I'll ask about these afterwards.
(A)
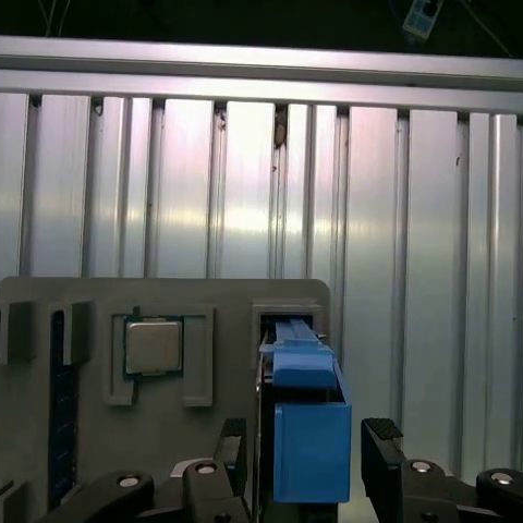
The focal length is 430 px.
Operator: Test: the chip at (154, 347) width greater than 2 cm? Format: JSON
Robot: {"answer": true}
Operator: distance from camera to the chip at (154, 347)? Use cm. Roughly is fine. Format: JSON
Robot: {"answer_cm": 26}
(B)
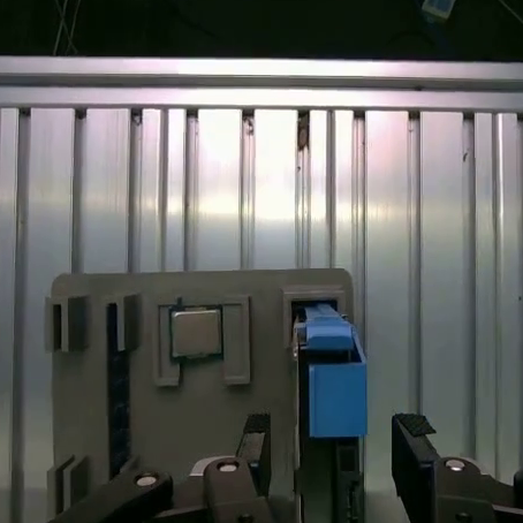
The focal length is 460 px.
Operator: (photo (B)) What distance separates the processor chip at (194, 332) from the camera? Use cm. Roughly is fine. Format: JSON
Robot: {"answer_cm": 30}
